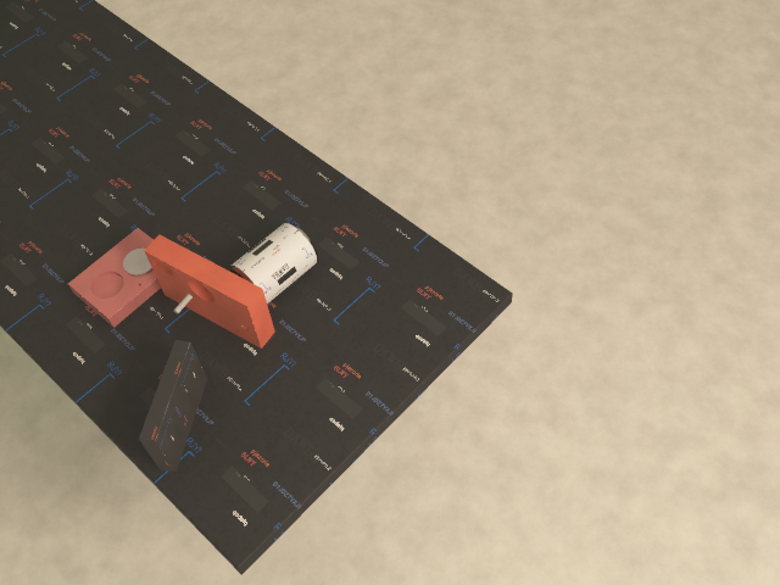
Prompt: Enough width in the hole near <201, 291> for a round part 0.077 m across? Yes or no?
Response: No.

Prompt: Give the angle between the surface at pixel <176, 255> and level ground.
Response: 0°.

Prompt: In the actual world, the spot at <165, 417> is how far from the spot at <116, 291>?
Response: 0.281 m.

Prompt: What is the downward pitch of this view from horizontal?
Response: 57°.

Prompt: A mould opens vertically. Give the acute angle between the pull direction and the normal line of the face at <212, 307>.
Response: 89°.

